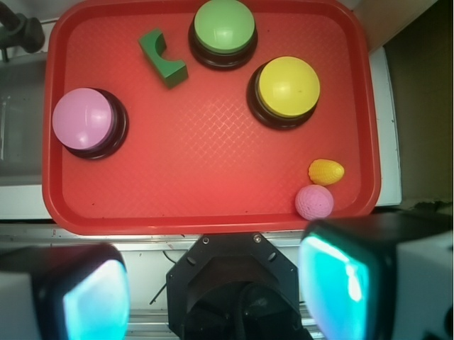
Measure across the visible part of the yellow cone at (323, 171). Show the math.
Actual size ≈ 3.9 cm
Opposite edges: (309, 168), (342, 177)
Size in the image = sqrt((342 - 309)^2 + (177 - 168)^2) = 34 px
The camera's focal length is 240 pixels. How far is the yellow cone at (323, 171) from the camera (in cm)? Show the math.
Distance = focal length * actual size / size in the image = 240 * 3.9 / 34 = 27.5 cm
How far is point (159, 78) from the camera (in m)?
0.291
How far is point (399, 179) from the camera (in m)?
0.297
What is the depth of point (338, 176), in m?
0.250
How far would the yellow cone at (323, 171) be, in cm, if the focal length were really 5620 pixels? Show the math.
Distance = focal length * actual size / size in the image = 5620 * 3.9 / 34 = 644.6 cm
